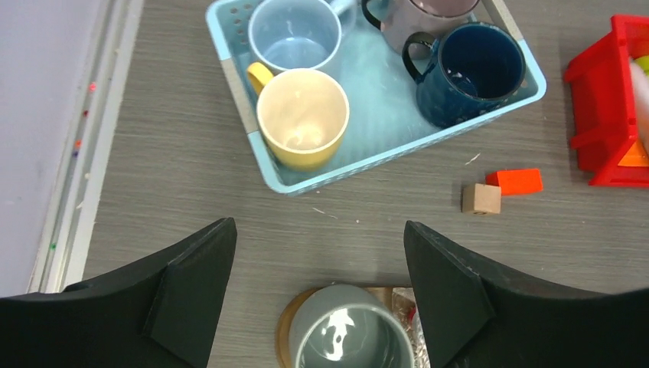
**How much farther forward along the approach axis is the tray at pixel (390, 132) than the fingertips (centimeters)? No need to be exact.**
22cm

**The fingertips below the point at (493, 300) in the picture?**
no

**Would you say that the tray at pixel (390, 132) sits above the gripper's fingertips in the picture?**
yes

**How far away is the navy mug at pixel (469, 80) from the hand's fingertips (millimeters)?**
337mm

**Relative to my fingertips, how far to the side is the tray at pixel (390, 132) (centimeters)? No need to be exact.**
8cm to the right

